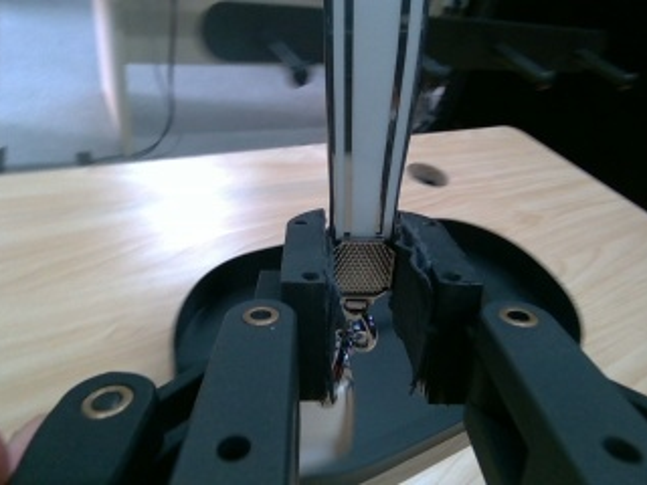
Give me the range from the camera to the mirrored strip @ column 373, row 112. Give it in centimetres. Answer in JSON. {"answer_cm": 8.5}
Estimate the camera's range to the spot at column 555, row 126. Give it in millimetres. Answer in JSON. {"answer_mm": 1330}
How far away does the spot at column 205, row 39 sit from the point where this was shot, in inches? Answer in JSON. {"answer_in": 6.9}
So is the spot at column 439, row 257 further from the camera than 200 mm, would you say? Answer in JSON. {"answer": false}
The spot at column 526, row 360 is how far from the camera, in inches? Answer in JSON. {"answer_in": 2.4}
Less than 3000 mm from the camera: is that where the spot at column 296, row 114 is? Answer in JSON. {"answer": true}
